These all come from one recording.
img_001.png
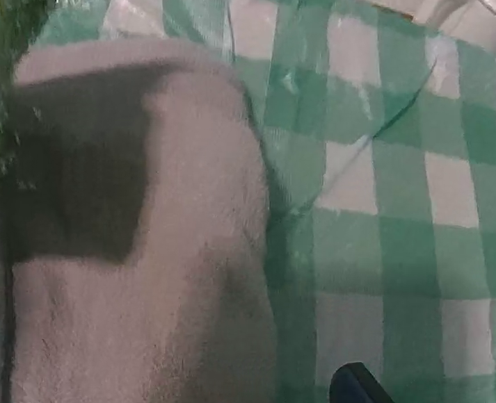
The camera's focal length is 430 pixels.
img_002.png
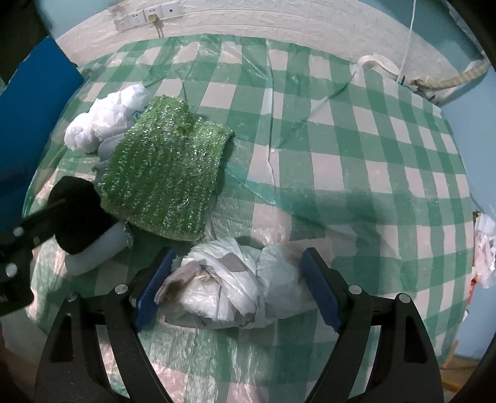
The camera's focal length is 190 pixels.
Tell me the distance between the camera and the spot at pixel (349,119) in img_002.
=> Roughly 167 mm.
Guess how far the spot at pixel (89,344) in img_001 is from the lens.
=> Around 97 mm.
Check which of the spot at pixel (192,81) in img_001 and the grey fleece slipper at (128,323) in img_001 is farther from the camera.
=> The spot at pixel (192,81) in img_001 sits farther back.
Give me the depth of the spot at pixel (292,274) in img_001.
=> The depth is 161 mm.
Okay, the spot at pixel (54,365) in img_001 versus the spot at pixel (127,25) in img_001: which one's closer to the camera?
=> Pretty sure it's the spot at pixel (54,365) in img_001.
